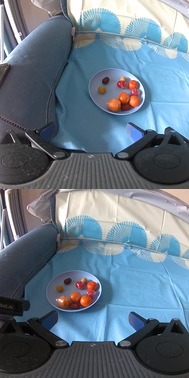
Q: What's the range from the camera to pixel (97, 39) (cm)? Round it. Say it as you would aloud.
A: Sixty centimetres.
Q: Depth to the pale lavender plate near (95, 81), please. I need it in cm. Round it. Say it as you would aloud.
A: Thirty-eight centimetres.
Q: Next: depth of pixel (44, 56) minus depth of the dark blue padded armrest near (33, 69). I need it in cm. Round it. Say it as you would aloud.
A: Five centimetres.
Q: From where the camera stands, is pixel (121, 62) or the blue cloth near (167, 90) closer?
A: The blue cloth near (167, 90).
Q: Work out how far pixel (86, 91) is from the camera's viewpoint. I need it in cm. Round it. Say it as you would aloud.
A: Thirty-seven centimetres.
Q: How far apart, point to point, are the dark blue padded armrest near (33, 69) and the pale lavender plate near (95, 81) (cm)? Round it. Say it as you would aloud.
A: Twenty-one centimetres.
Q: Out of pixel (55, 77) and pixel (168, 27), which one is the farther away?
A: Pixel (168, 27).
